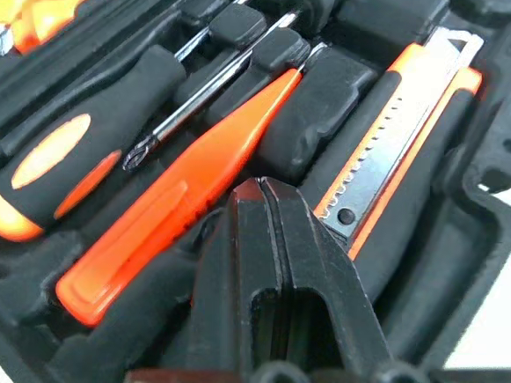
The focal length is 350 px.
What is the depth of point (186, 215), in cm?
9.7
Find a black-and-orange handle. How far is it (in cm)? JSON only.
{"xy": [66, 162], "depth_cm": 10.3}
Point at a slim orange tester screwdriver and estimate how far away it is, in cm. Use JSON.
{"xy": [202, 173], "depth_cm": 10.1}
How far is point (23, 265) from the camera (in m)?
0.097
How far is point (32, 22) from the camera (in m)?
0.132
